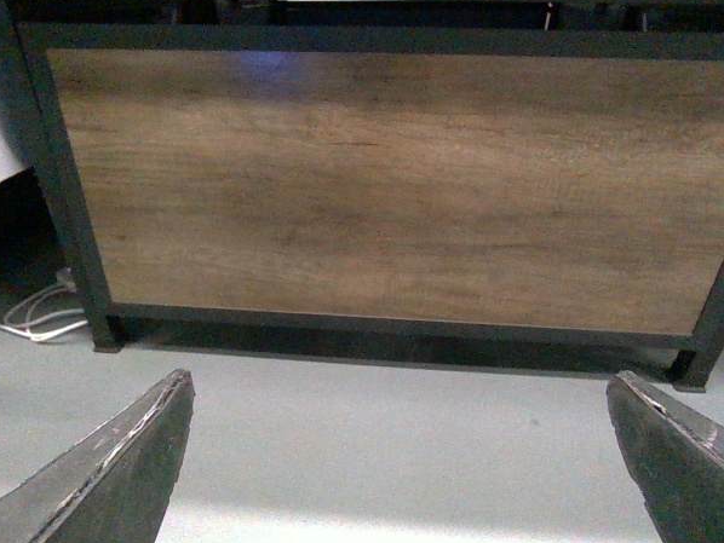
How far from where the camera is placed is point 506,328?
2.504 feet

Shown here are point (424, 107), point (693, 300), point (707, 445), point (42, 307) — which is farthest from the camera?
point (42, 307)

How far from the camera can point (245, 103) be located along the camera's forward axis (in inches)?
24.22

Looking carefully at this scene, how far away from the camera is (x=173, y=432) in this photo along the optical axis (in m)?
0.089

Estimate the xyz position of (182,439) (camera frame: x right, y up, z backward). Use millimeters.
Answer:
(-36, -33, -94)

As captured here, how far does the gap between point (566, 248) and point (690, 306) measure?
219 mm

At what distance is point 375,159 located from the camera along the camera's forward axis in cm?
64.0

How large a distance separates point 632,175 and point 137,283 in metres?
0.742

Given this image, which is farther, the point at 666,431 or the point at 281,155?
the point at 281,155

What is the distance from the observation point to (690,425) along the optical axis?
0.261 feet

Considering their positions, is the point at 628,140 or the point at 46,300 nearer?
the point at 628,140

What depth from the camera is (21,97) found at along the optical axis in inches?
24.83

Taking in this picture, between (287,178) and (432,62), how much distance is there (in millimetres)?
238

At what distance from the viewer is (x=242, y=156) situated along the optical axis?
2.133 feet

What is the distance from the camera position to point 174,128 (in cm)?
63.8

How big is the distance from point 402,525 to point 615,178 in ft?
1.735

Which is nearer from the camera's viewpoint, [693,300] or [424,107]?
[424,107]

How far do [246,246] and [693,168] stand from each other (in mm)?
613

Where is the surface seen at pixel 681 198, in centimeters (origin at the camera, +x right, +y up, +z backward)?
(42.3, 9.6, -64.0)

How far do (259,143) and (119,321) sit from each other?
0.450m

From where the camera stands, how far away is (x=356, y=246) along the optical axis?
2.338 feet

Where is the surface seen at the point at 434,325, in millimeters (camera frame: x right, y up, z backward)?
(115, -87, -772)

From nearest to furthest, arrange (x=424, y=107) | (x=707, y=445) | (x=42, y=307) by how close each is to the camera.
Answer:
(x=707, y=445), (x=424, y=107), (x=42, y=307)
